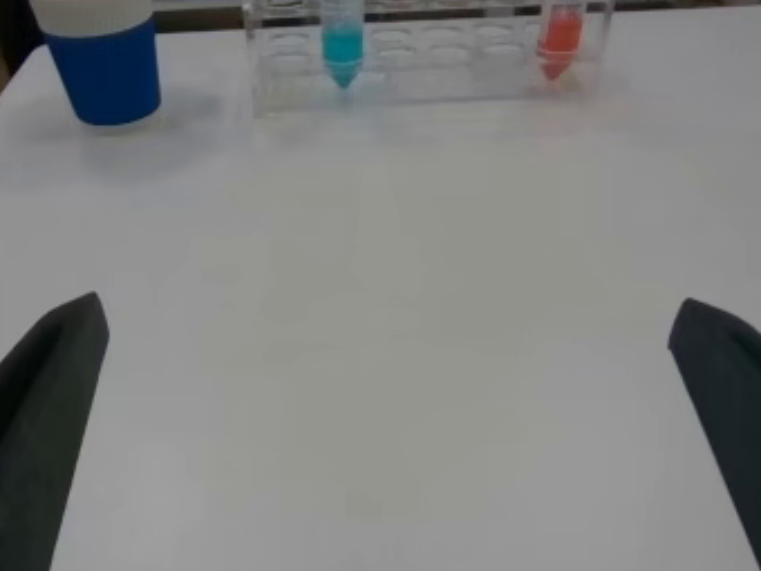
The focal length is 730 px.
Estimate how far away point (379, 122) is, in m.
0.49
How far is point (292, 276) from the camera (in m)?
0.37
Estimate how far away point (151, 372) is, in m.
0.32
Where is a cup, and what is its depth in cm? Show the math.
Location: (108, 75)
Endpoints: (50, 47), (153, 39)
Apparent span = √((153 - 50)² + (47 - 39)²) = 103 px
Physical span ≈ 6.3 cm
Depth = focal length × physical span / apparent span = 730 × 6.3 / 103 = 44.7 cm
